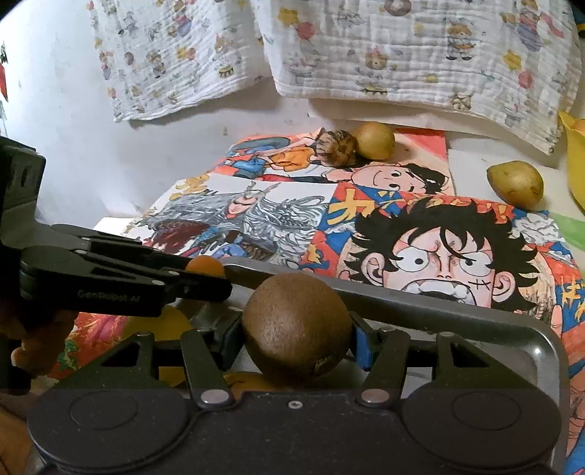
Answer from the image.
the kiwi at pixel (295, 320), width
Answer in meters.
around 0.048 m
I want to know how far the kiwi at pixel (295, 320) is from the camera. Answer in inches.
around 4.3 in
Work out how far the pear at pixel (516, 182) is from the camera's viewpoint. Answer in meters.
around 0.208 m
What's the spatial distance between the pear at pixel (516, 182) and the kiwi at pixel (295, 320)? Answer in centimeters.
around 26.9 cm
